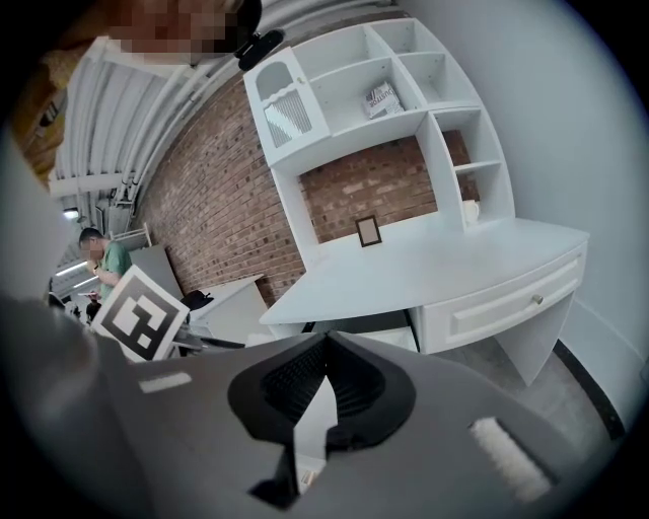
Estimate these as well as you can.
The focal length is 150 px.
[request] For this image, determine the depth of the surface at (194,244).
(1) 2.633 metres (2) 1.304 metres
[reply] (2) 1.304 metres
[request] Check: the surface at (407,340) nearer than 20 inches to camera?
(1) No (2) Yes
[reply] (2) Yes
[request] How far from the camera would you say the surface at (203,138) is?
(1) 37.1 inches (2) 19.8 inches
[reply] (1) 37.1 inches
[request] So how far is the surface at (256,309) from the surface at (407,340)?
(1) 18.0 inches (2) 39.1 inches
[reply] (2) 39.1 inches
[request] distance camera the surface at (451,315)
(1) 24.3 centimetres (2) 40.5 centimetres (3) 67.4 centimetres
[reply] (1) 24.3 centimetres
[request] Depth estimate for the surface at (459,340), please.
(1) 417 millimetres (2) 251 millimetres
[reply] (2) 251 millimetres
